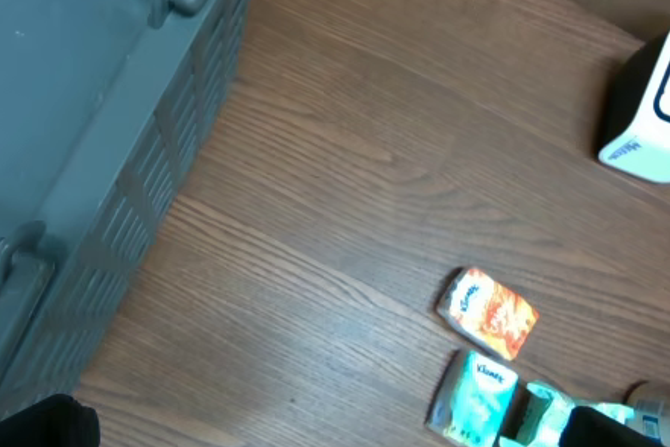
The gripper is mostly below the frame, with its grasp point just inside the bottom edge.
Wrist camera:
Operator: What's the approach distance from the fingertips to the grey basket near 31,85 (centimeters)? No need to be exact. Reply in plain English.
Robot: 34 centimetres along the approach axis.
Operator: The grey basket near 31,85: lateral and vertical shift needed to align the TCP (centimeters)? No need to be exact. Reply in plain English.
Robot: 24 centimetres left and 2 centimetres up, then it's aligned.
